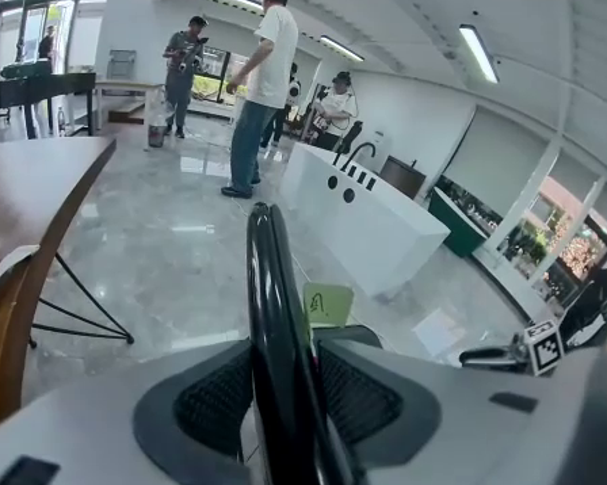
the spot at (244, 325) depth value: 89.4 cm
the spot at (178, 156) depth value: 206.1 cm
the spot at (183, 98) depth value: 227.4 cm
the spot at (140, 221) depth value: 110.2 cm
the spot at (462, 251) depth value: 298.1 cm
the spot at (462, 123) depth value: 330.5 cm
